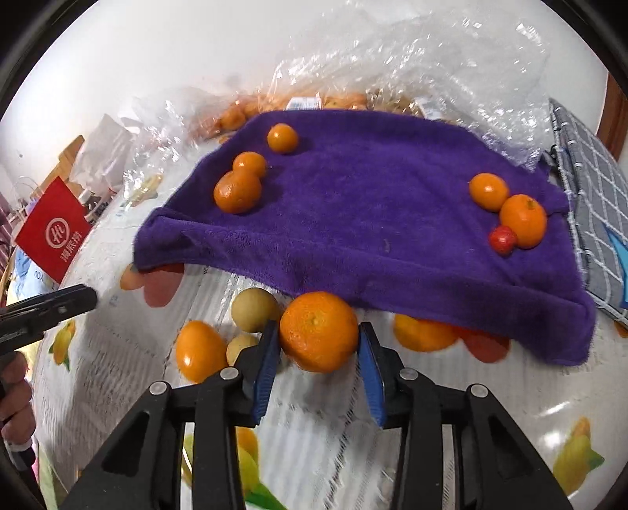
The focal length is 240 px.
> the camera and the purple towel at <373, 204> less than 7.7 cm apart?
no
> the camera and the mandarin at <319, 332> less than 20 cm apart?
yes
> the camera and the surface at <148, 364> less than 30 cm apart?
yes
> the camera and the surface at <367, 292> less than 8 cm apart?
no
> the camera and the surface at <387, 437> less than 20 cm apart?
yes
